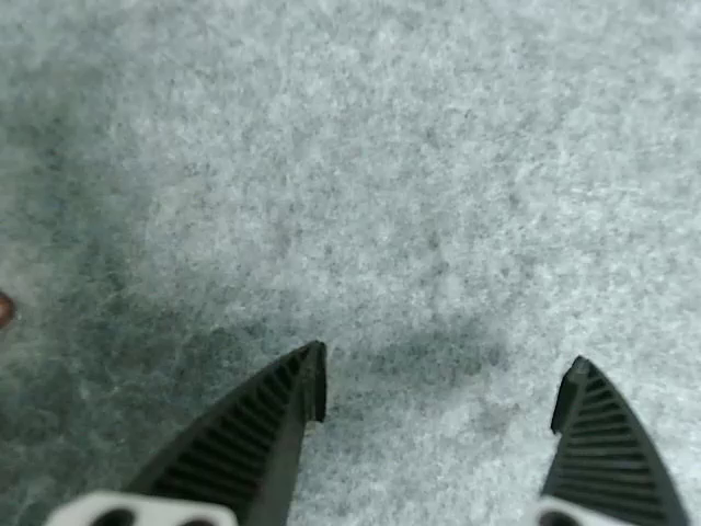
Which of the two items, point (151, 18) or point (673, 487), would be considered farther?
point (151, 18)

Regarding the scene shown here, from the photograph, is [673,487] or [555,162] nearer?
[673,487]

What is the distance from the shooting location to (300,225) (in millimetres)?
135

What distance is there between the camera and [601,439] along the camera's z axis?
3.51 inches

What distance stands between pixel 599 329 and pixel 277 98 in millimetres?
109

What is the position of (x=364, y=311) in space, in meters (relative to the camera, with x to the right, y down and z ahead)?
(0.000, 0.013, 0.133)

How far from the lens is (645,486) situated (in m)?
0.078

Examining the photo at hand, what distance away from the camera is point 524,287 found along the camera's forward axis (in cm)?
13.4

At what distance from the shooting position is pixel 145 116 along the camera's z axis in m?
0.138

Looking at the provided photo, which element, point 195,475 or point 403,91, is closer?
point 195,475

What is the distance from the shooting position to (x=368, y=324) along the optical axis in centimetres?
13.2

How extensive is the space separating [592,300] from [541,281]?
14mm

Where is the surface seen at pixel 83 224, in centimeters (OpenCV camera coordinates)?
(-7.6, -1.1, 13.4)

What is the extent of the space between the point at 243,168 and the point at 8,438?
93 millimetres

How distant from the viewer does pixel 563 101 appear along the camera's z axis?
14.1 centimetres

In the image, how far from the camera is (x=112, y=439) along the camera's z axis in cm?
12.7

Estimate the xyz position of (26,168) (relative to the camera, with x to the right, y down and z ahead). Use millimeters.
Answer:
(-92, -26, 135)

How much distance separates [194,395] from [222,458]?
0.047m

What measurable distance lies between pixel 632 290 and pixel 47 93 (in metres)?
0.170

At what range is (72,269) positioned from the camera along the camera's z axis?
132 millimetres

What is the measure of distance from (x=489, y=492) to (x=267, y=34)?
0.138 m
